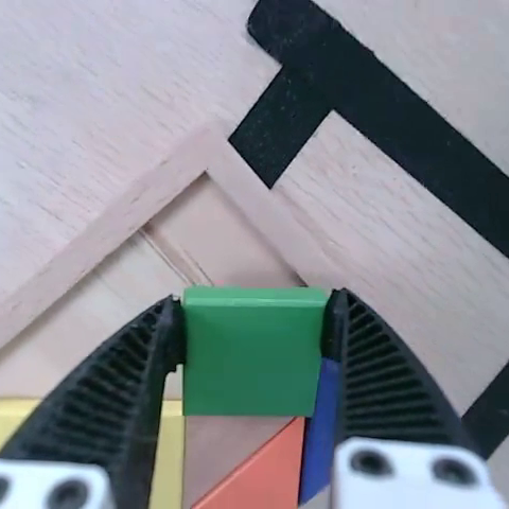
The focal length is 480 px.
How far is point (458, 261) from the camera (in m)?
0.153
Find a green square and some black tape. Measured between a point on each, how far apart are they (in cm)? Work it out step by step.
Green square: pixel (253, 339), depth ≈ 13.0 cm
Black tape: pixel (319, 53), depth ≈ 13.9 cm
Gap in the image plane ≈ 8.3 cm
Depth gap = 13.9 - 13.0 = 0.9 cm
Straight-line distance = √(gap in the image plane² + depth gap²) = √(8.3² + 0.9²) = 8.3 cm
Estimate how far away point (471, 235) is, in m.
0.152
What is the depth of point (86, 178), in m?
0.139
